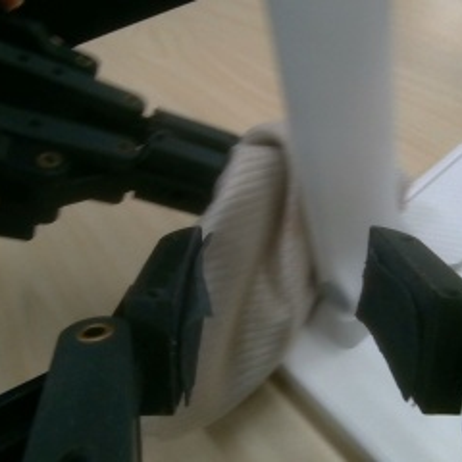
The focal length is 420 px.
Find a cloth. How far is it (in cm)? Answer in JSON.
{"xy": [258, 260], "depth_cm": 13.5}
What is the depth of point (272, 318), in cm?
14.1
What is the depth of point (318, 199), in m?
0.127
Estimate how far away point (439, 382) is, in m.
0.069
